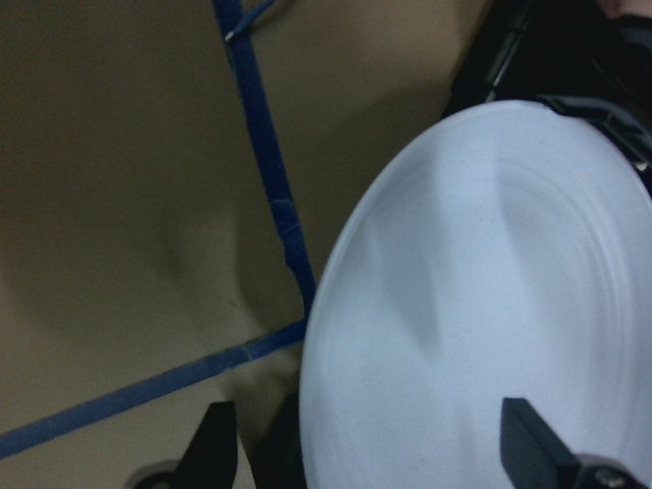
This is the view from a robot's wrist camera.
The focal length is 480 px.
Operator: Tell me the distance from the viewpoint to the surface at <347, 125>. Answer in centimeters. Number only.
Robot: 20.3
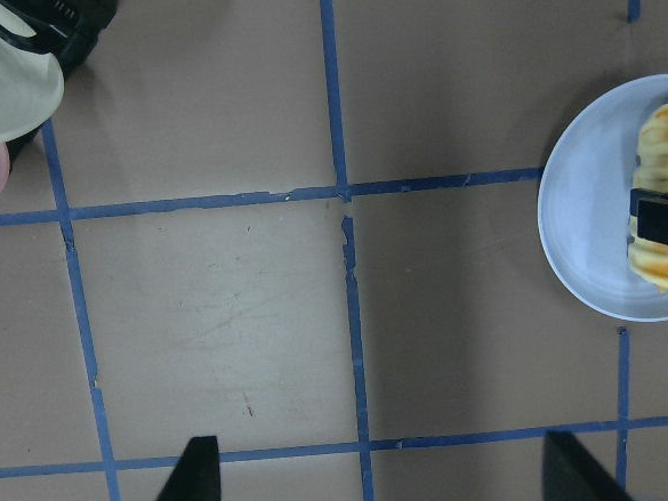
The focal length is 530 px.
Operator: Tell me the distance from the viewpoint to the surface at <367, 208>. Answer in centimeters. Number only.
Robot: 45.8
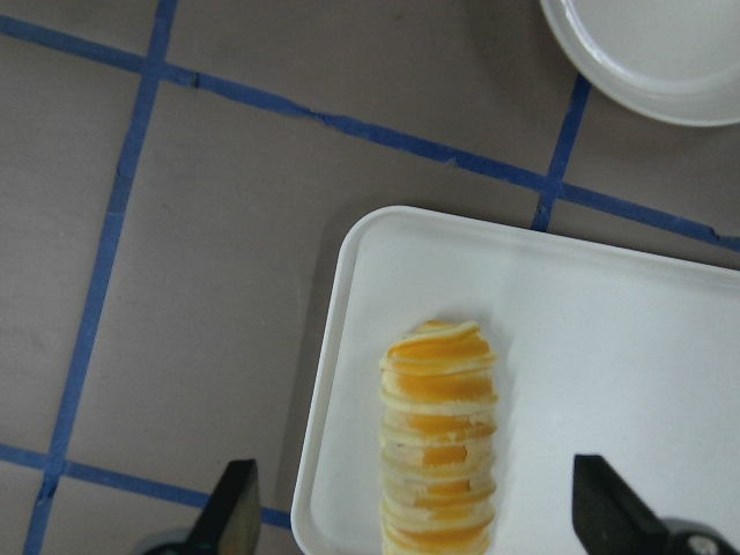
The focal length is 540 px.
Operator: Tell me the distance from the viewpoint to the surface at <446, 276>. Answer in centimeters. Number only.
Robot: 31.6
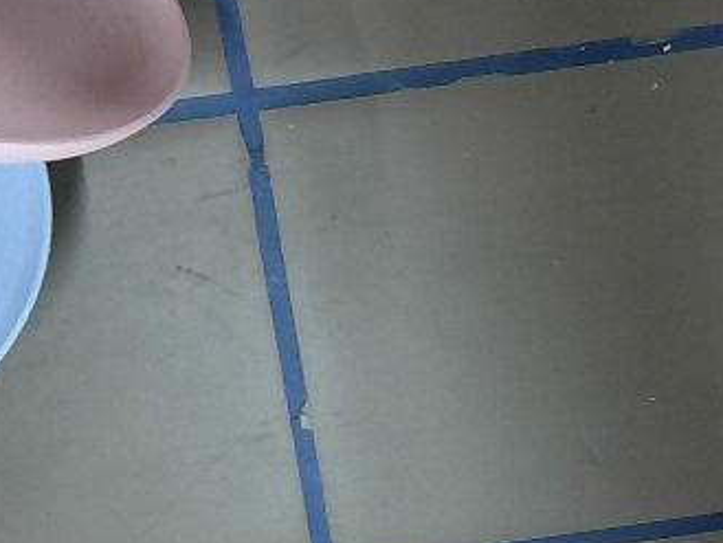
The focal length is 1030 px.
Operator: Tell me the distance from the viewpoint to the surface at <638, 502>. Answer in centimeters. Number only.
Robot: 52.1
